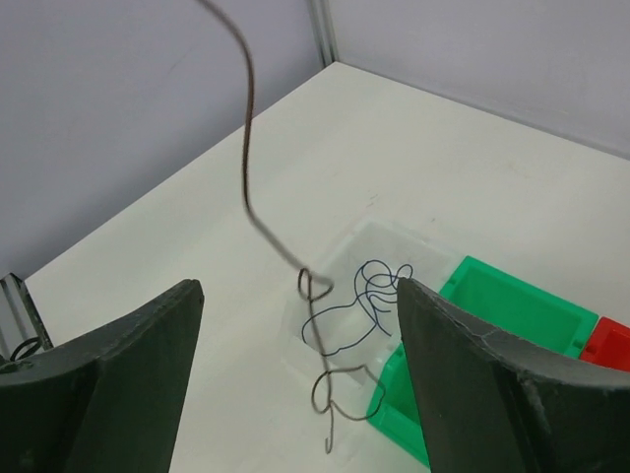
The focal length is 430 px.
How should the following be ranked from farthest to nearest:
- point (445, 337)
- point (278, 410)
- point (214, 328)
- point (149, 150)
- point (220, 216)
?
point (149, 150), point (220, 216), point (214, 328), point (278, 410), point (445, 337)

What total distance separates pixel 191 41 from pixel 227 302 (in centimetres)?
44.8

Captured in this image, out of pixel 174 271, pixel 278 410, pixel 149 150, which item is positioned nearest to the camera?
pixel 278 410

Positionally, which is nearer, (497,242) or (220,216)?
(497,242)

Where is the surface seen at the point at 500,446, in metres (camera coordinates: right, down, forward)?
(0.032, 0.036, 0.074)

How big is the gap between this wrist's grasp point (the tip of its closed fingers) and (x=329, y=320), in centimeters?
35.8

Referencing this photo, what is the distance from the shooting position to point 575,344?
1.162 ft

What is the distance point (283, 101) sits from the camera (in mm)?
821

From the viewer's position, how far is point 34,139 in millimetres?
614

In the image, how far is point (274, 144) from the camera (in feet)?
2.433

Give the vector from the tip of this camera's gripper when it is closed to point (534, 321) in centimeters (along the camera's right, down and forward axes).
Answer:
(21.5, 6.4, 26.0)

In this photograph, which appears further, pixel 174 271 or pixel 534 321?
pixel 174 271

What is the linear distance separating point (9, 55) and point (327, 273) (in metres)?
0.508

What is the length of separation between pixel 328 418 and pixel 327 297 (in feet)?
0.465

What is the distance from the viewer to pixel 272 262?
1.883 ft

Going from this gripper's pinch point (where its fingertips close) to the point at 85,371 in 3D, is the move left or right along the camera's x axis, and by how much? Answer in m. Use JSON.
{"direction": "left", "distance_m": 0.033}

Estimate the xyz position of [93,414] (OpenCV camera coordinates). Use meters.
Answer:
(-0.038, 0.031, 0.072)

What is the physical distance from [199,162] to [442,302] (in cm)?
69.9

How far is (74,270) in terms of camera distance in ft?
2.122

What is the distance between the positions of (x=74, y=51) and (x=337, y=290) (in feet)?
1.650

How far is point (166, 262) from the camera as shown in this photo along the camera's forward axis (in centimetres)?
61.5

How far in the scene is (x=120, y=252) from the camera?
65.0cm

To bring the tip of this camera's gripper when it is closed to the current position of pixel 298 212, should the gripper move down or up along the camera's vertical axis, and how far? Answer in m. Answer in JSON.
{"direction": "up", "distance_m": 0.052}

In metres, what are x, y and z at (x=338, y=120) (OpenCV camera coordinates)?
(0.040, -0.201, 0.744)

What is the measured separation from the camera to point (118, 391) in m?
0.082

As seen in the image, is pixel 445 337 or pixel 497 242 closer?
pixel 445 337

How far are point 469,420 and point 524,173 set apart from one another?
56.5 centimetres
